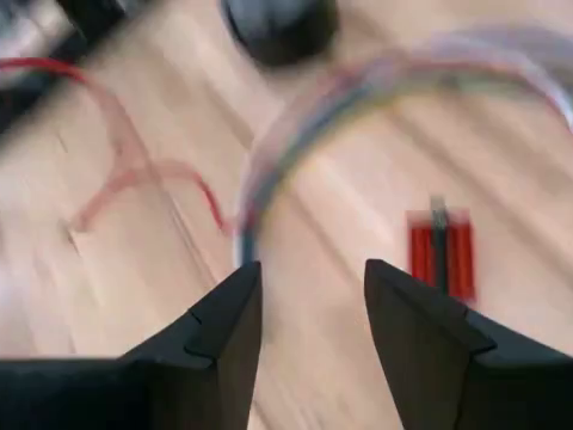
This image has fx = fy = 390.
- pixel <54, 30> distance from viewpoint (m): 0.54
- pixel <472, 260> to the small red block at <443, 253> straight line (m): 0.02
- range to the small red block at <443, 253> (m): 0.28
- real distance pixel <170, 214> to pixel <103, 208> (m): 0.09
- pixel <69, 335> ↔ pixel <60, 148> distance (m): 0.24
